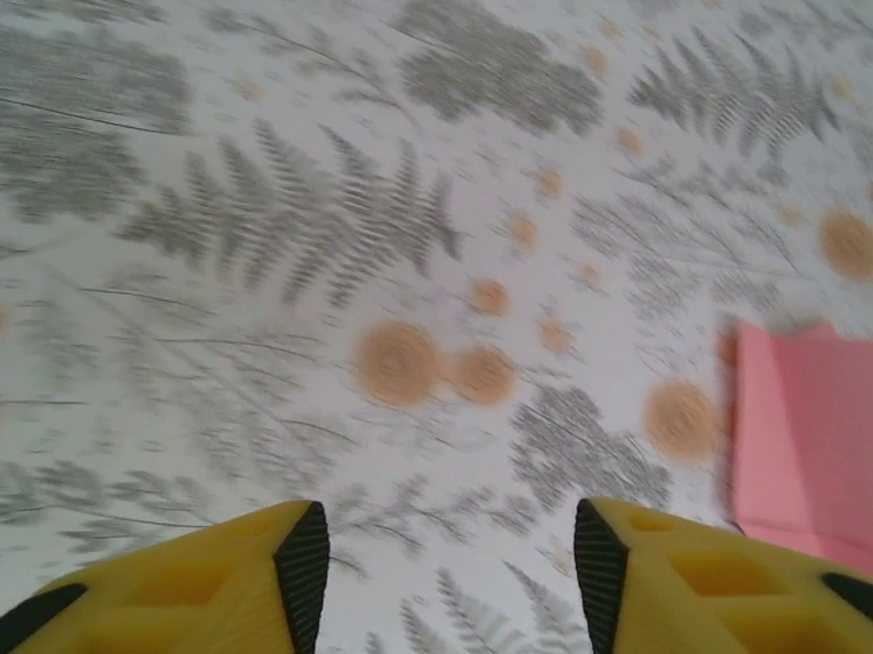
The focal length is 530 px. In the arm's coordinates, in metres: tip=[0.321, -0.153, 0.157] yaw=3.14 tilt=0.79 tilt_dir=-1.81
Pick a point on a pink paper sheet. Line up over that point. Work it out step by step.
Pink paper sheet: pixel (805, 394)
Going straight down, the gripper lands at: (373, 508)
Gap right in the image ≈ 0.226 m
Gap up in the image ≈ 0.052 m
Image right, in the arm's axes = (cos(yaw), sin(yaw)) = (cos(3.14), sin(3.14)) = (-1.000, 0.002)
Image up, in the arm's axes = (-sin(yaw), cos(yaw)) = (-0.002, -1.000)
Move = gap right * image right + gap up * image up = 0.226 * (-1.000, 0.002) + 0.052 * (-0.002, -1.000) = (-0.226, -0.052) m
New position = tip + move = (0.321, -0.153) + (-0.226, -0.052) = (0.095, -0.205) m
Length of the move = sqrt((-0.226)^2 + (-0.052)^2) = 0.232 m
Lined up already (within 0.02 m)? 0.232 >= 0.02, so no
